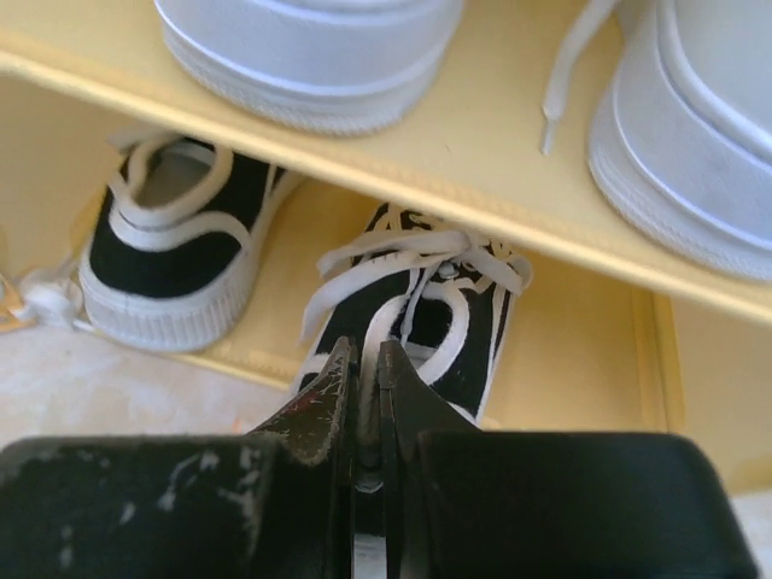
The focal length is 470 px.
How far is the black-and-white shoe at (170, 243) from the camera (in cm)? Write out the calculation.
True size ~ 7.4 cm
Opposite edges: (98, 219), (256, 272)
Apparent size = sqrt((256 - 98)**2 + (272 - 219)**2) = 167 px
Distance from the camera = focal length * true size / apparent size = 470 * 7.4 / 167 = 20.8 cm
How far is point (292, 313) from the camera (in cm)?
26.4
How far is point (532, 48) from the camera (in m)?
0.167
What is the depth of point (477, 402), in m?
0.169
